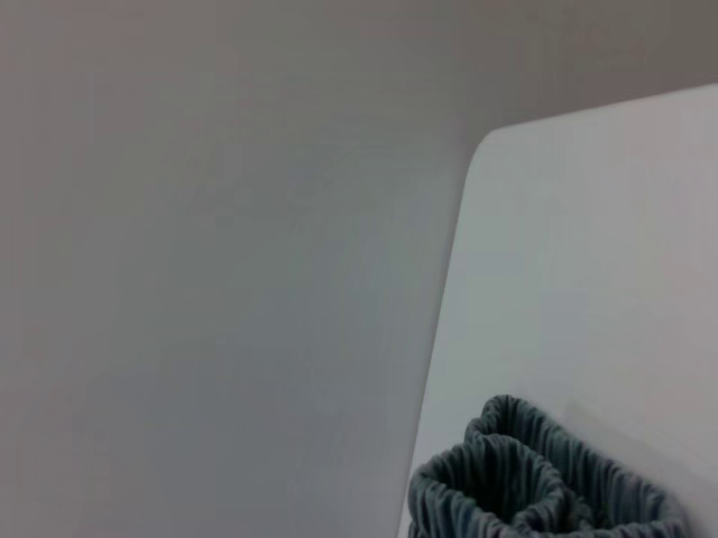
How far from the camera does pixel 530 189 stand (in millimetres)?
370

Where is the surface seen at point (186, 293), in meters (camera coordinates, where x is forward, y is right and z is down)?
(0.375, -0.099, 0.012)

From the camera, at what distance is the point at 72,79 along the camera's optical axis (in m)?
0.338

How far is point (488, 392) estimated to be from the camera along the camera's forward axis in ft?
1.219

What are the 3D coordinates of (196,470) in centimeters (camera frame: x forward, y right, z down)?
(39.9, -9.9, 11.7)

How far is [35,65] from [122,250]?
0.323ft

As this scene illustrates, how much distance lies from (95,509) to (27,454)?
1.94 inches

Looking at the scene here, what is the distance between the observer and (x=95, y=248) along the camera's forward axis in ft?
1.167

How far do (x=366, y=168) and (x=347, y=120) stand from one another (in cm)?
3.0

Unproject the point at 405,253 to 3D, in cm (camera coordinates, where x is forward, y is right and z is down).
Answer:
(41.8, 2.4, -1.0)

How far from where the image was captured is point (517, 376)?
1.150 ft

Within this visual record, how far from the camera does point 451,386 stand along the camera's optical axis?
41.0cm

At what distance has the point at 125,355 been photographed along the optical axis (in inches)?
14.61

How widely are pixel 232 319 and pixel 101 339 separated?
69 mm

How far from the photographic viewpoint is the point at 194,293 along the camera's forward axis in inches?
14.82

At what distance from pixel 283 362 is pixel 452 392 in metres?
0.103

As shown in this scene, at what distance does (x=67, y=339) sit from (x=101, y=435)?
5.9 centimetres

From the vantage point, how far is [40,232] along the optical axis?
1.134 feet
